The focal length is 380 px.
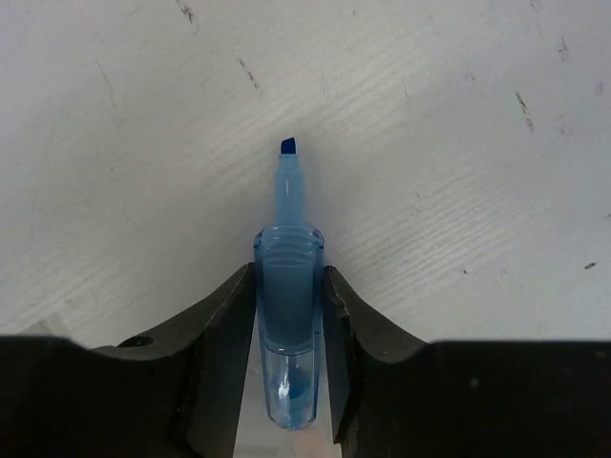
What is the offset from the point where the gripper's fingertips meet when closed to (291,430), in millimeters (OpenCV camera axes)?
(0, 69, 13)

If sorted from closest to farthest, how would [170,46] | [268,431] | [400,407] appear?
1. [400,407]
2. [170,46]
3. [268,431]

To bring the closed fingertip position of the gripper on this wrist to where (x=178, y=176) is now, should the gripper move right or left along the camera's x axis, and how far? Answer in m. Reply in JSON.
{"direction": "left", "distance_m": 0.043}

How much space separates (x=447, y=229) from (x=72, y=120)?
5.88 inches

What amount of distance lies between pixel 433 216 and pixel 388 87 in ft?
0.170

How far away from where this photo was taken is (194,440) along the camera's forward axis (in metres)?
0.071

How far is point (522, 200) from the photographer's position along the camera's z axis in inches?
5.73

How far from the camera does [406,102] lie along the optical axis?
0.455 ft

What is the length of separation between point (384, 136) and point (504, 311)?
88 mm

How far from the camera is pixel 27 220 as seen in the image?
0.145 meters

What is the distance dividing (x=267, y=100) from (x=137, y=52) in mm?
50

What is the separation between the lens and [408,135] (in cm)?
14.1

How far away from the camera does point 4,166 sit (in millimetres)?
141

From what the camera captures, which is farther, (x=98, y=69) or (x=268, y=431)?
(x=268, y=431)

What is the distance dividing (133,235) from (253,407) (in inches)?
3.49

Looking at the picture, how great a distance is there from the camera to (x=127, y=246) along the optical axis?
14.7 centimetres

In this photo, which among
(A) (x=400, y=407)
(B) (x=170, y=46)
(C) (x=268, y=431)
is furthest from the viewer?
(C) (x=268, y=431)

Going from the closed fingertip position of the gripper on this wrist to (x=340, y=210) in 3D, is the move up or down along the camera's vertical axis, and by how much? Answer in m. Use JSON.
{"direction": "up", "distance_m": 0.026}

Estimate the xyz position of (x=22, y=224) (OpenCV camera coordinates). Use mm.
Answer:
(-111, -4, 145)

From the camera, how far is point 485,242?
0.487 ft

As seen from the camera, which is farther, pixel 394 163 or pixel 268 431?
pixel 268 431

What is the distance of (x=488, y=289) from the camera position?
0.152m

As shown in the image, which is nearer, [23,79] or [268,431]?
[23,79]

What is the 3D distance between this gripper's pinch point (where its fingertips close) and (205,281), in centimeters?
3.4

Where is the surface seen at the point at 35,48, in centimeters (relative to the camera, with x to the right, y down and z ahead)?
(-9.8, -6.8, 13.4)

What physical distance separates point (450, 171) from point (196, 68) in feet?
0.336

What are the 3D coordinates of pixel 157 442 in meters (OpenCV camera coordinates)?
(-0.023, 0.032, 0.057)
